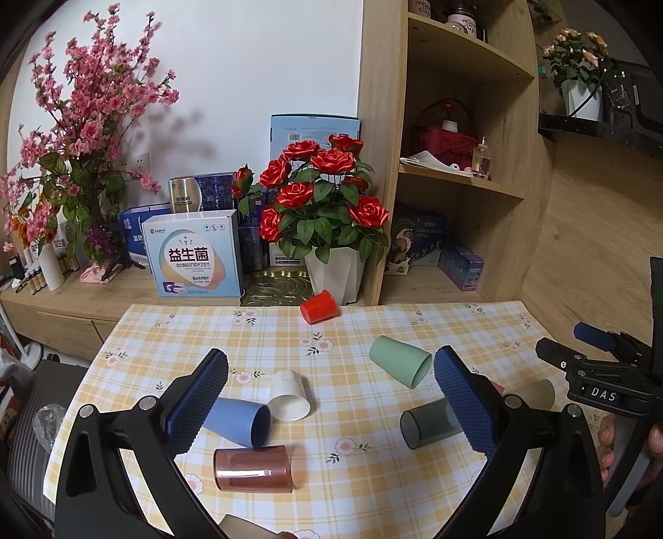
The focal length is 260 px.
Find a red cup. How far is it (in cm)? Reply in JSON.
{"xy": [321, 307], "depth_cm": 56.1}
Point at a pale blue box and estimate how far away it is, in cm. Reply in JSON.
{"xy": [192, 249], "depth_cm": 60.0}
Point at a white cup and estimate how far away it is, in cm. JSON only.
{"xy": [289, 405], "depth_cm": 34.7}
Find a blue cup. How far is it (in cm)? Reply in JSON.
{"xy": [240, 421], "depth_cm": 27.7}
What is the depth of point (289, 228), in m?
0.503
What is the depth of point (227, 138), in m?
0.719
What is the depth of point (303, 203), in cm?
43.6
